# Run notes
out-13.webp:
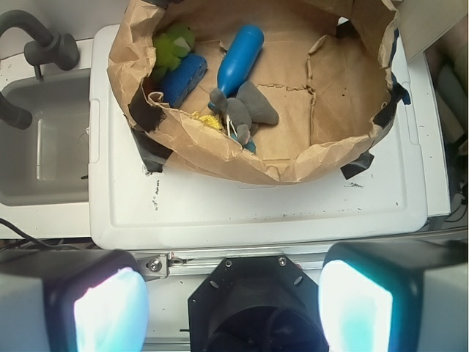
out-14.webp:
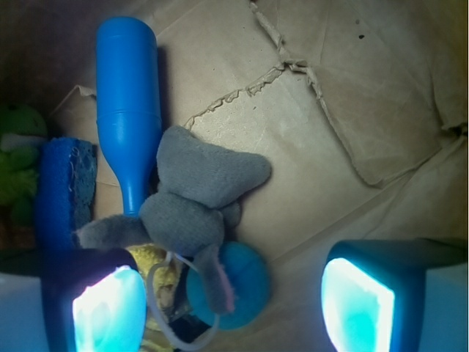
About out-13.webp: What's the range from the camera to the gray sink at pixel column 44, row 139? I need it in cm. 34.6
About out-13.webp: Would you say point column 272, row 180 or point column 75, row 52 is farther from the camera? point column 75, row 52
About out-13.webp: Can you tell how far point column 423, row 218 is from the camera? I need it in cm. 27.2
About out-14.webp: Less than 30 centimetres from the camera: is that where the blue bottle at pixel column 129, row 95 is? yes
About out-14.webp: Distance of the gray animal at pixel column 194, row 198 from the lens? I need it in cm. 10.7
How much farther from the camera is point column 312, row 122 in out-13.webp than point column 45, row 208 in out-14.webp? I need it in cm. 13.9
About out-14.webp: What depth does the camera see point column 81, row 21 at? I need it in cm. 13.8
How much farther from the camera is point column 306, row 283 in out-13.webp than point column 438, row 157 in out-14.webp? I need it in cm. 14.0
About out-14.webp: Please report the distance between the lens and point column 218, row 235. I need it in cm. 10.4
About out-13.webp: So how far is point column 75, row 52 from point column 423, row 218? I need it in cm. 49.4
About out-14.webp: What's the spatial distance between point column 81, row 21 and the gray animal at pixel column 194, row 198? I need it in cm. 13.2
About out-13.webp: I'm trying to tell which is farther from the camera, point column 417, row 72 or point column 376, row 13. point column 417, row 72
